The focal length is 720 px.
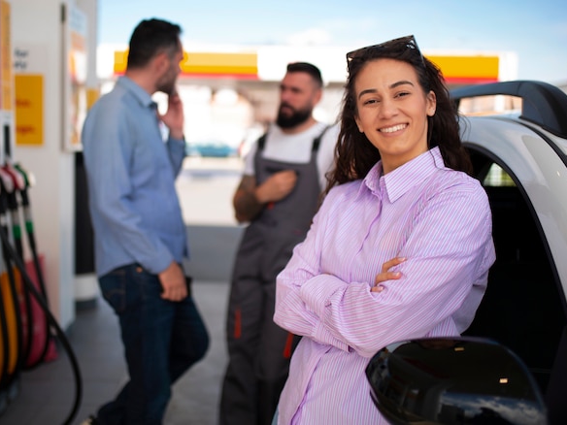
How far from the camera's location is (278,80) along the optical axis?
1472 centimetres

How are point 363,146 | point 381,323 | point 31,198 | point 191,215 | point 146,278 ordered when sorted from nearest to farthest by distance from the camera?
point 381,323, point 363,146, point 146,278, point 31,198, point 191,215

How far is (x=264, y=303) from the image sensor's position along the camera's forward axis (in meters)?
3.76

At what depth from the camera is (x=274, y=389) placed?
3.67 metres

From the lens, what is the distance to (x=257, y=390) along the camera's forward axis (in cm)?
378

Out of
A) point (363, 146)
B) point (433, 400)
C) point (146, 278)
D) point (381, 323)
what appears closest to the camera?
point (433, 400)

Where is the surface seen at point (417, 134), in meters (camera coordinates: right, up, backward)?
(0.34, 0.20, -1.80)

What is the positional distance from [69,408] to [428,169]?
3221 mm

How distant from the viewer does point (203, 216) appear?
13688mm

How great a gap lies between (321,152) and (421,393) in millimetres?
2644

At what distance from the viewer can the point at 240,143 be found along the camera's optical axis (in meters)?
35.3

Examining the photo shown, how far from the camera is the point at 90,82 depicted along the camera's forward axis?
6.49 metres

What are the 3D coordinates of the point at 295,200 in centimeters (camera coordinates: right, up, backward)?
(6, 6, -372)

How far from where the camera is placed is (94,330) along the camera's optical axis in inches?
232

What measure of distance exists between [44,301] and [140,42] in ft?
4.40

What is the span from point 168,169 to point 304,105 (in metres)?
0.94

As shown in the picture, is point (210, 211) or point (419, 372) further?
point (210, 211)

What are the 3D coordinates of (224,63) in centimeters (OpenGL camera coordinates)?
(-118, 300, -1453)

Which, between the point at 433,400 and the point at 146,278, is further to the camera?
the point at 146,278

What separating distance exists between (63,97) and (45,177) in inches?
24.1

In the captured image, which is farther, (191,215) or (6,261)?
(191,215)

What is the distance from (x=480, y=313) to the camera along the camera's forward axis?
2.13 meters

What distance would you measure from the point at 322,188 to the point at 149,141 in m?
0.96
